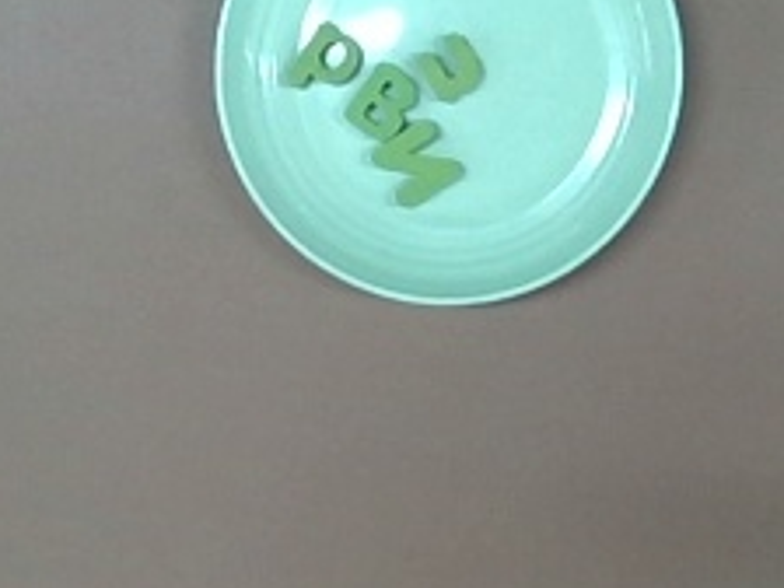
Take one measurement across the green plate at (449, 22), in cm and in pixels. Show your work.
Real size ≈ 19.9 cm
Edges: (218, 68), (680, 68)
Size in pixels = 680 - 218 = 462 px
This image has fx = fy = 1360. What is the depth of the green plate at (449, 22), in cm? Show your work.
Distance = focal length × real size / size in pixels = 1360 × 19.9 / 462 = 58.6 cm
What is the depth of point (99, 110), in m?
0.61
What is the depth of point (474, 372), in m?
0.62
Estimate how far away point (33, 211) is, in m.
0.62
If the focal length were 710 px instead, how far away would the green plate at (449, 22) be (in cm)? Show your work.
Distance = focal length × real size / size in pixels = 710 × 19.9 / 462 = 30.6 cm
